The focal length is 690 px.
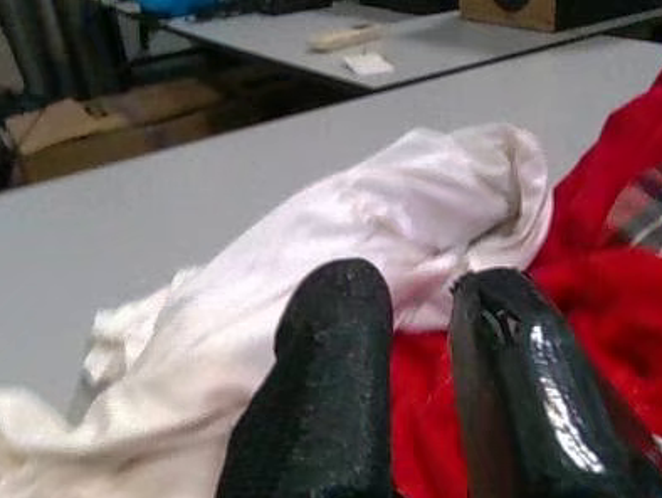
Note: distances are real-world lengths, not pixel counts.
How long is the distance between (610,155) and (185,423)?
237mm

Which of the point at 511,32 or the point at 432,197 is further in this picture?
the point at 511,32

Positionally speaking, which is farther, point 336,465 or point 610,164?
point 610,164

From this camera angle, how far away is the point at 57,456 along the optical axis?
246mm

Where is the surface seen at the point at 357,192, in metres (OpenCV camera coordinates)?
(0.014, -0.028, 0.349)

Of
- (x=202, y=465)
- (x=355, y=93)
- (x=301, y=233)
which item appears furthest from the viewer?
(x=355, y=93)

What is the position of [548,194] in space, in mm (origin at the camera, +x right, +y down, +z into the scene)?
(119, -30, 370)

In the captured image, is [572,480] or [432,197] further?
[432,197]

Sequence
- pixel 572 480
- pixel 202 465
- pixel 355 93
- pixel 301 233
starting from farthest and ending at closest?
pixel 355 93 > pixel 301 233 > pixel 202 465 > pixel 572 480

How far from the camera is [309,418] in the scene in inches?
2.53

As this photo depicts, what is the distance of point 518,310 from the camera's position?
0.079 m

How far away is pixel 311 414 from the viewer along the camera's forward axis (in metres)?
0.065

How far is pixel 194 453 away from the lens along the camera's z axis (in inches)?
9.59

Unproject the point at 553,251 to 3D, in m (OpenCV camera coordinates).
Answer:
(0.112, 0.001, 0.340)

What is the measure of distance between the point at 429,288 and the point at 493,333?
25.1 centimetres

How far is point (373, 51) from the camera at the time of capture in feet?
3.275

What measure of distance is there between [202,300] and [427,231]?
0.123 metres

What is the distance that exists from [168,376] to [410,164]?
17.8 centimetres

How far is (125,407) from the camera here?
254 millimetres

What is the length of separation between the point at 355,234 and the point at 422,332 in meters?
0.057

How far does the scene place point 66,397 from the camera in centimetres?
34.7

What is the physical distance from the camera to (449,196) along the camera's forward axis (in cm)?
36.7
